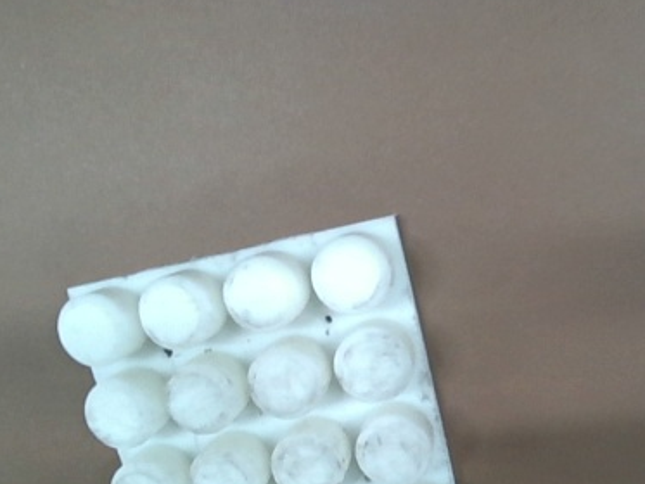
point 618,210 ↔ point 526,377 distance (m) = 0.067
point 163,386 camera distance (m) = 0.252
estimated depth of point 526,377 (m) = 0.234
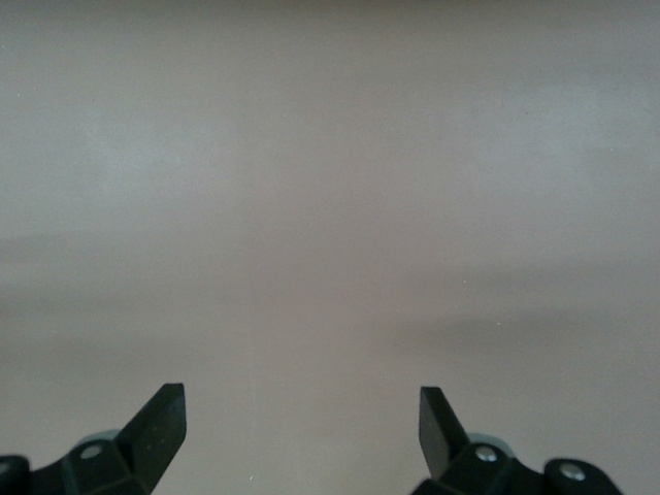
point 473,220 ↔ point 164,207 distance (m) = 0.419
point 164,207 camera distance (m) = 0.536
estimated depth of point 473,220 (m) = 0.544
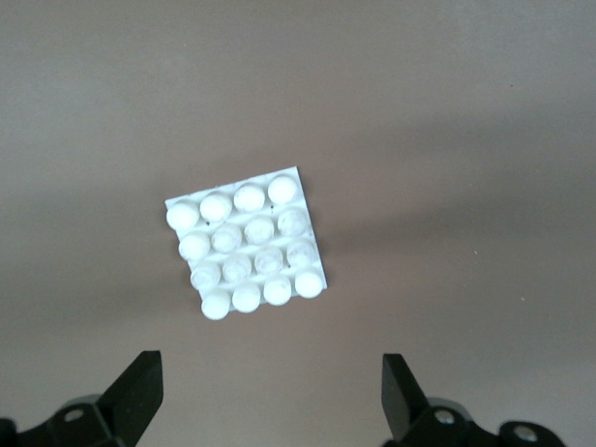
point 351,392 ↔ point 409,104 distance (m) = 0.316
point 409,104 camera distance (m) = 0.330
estimated depth of point 332,37 (m) = 0.311
